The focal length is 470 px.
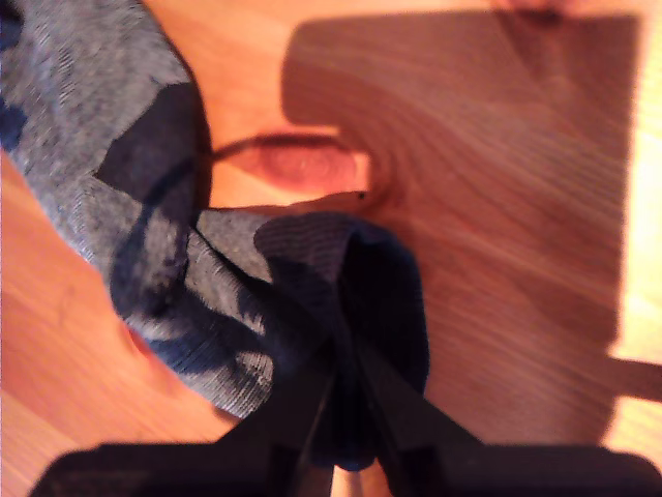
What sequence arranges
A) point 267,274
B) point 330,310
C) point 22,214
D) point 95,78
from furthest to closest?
1. point 22,214
2. point 95,78
3. point 267,274
4. point 330,310

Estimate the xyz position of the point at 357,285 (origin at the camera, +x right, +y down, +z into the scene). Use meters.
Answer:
(0.005, 0.010, 0.129)

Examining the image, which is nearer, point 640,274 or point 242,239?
point 640,274

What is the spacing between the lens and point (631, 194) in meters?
0.120

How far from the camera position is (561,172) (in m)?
0.125

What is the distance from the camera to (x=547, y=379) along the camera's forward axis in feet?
0.442

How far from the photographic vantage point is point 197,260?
6.15 inches

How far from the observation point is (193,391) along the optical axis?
17.8 cm

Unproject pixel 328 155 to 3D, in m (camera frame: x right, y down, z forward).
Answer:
(-0.003, -0.029, 0.146)

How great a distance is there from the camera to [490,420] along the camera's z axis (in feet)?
0.466

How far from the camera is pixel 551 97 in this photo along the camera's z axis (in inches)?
4.85

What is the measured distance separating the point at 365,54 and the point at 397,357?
0.286 feet

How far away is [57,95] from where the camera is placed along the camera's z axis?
0.541 ft

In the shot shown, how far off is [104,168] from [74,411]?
0.363 feet

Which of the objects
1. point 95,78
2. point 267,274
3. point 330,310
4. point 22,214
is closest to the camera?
point 330,310

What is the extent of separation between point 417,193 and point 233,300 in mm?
65

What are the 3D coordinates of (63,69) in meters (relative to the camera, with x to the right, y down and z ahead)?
(-0.094, -0.061, 0.163)

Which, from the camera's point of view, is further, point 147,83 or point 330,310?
point 147,83

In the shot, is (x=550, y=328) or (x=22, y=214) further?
(x=22, y=214)

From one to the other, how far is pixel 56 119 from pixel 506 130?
0.150 meters

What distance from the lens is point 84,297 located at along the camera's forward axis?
0.190 meters

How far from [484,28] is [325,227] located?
0.222ft

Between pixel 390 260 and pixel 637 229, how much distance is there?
6.3cm
